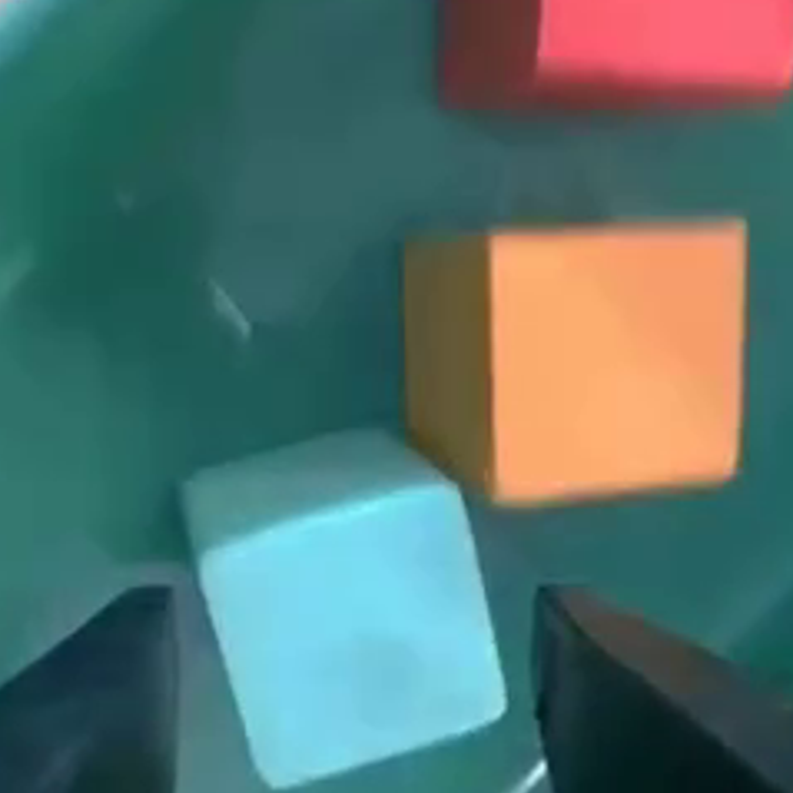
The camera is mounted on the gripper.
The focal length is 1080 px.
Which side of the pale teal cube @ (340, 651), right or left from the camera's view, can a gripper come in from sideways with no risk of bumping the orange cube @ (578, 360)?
left
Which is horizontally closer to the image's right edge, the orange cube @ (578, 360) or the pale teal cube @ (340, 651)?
the orange cube
